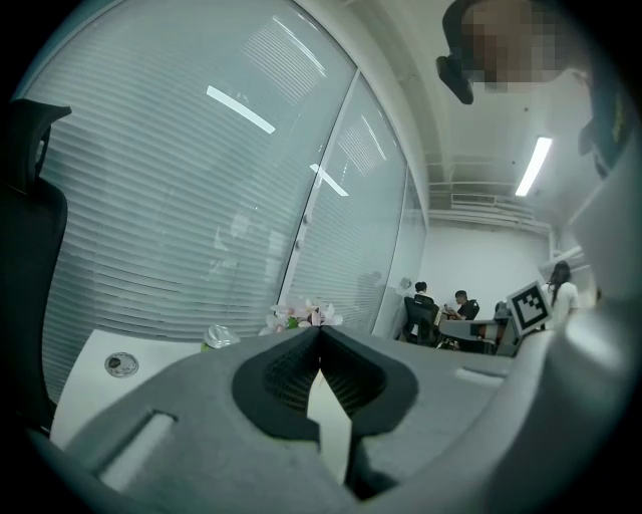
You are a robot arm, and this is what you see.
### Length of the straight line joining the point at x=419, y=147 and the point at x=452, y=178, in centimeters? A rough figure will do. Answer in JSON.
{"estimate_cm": 122}

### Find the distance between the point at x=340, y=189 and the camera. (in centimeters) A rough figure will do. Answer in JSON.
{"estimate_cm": 66}

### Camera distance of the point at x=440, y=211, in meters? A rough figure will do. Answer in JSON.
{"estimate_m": 2.85}

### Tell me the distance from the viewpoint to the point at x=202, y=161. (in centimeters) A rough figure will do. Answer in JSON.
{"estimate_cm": 28}

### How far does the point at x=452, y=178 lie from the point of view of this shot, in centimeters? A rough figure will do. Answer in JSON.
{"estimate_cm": 240}

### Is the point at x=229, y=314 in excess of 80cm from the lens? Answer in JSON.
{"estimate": false}

